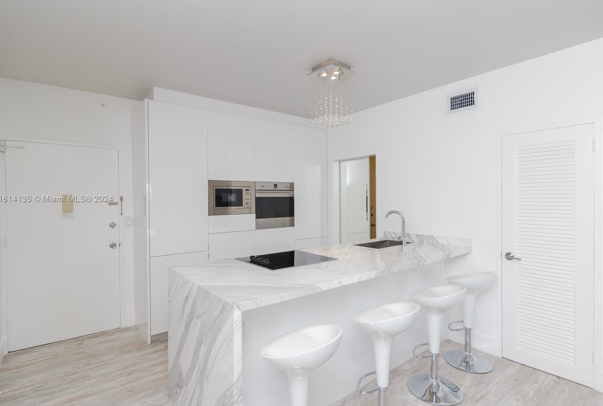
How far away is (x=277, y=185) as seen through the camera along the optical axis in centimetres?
407

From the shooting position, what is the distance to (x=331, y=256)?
2.52 metres

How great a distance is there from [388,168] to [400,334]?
1.95m

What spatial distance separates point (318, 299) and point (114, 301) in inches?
109

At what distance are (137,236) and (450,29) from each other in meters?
3.59

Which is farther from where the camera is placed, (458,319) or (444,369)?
(458,319)

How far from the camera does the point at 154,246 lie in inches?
124

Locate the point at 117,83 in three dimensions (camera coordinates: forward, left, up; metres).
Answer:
(3.16, 1.86, 1.21)

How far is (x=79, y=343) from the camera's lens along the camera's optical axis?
10.6ft

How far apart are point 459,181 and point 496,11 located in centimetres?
161

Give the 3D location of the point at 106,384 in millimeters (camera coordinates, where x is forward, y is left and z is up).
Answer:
(2502, 1543, -1433)

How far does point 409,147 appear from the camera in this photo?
3.63m

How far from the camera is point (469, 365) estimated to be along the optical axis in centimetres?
267

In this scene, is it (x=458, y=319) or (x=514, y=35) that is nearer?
(x=514, y=35)

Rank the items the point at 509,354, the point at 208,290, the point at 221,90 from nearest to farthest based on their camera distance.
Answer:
the point at 208,290 < the point at 509,354 < the point at 221,90

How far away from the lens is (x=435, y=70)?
2.89 meters

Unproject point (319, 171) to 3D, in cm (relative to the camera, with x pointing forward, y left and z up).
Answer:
(457, -26, 47)

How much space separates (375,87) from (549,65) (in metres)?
1.47

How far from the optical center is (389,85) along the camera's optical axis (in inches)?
128

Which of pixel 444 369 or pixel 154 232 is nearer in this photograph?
pixel 444 369

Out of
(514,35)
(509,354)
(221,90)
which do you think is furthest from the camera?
(221,90)

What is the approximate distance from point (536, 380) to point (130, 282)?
4.10 m

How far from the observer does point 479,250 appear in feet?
9.97
